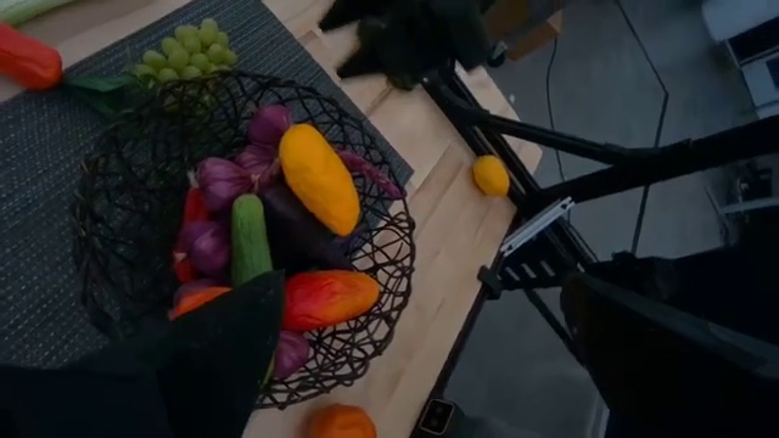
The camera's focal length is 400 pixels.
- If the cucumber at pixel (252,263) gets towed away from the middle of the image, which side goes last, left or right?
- Right
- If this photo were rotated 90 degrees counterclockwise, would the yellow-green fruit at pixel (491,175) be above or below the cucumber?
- Above
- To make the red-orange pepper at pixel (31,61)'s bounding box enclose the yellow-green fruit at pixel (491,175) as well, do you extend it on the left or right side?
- Right
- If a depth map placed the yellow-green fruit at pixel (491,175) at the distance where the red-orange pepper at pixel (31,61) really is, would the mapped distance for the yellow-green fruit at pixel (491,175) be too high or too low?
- Too low
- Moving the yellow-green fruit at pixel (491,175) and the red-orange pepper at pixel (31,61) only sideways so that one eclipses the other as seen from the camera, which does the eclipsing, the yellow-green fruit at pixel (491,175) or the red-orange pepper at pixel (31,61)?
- The red-orange pepper
